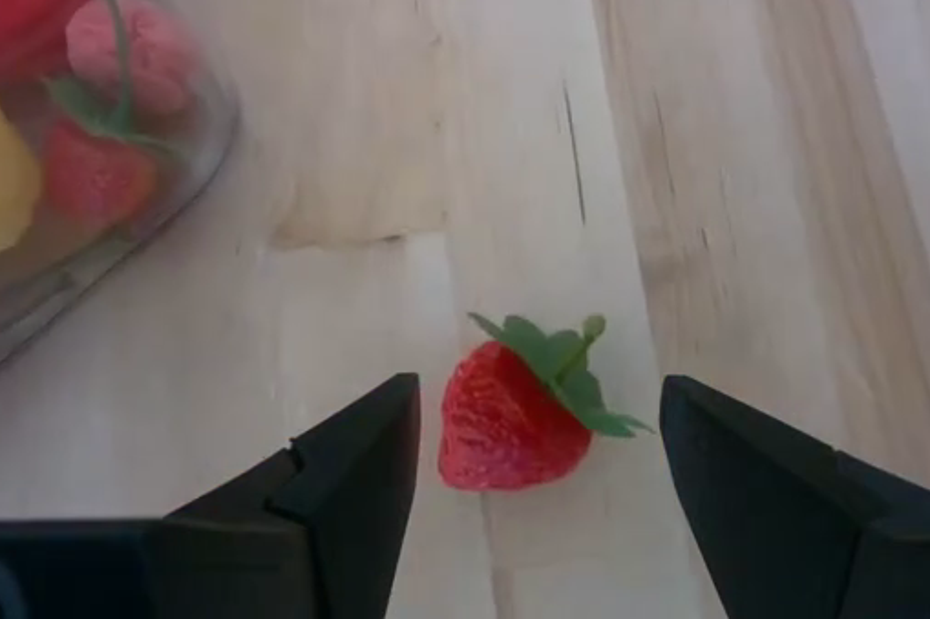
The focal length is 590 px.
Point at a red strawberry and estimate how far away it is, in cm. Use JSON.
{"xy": [101, 170], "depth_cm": 12.2}
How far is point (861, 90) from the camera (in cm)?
15.6
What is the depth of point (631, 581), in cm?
13.4
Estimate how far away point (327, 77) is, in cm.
14.9
